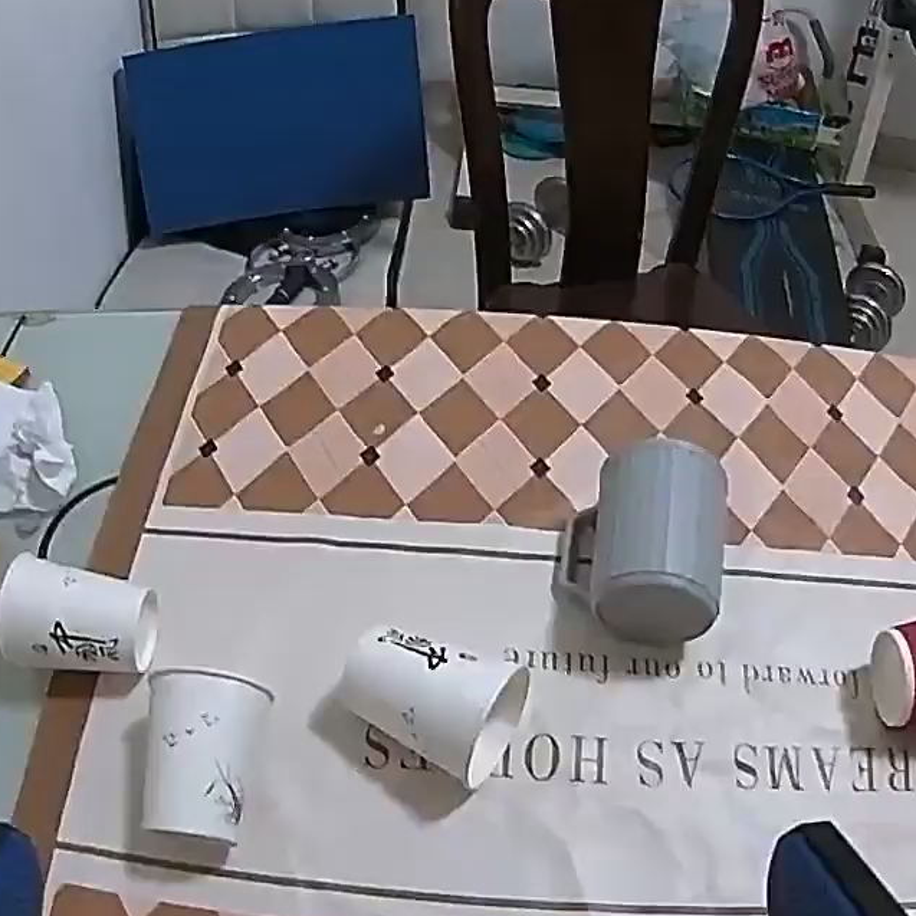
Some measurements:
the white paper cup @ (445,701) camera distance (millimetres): 455
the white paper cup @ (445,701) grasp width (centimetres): 5.9
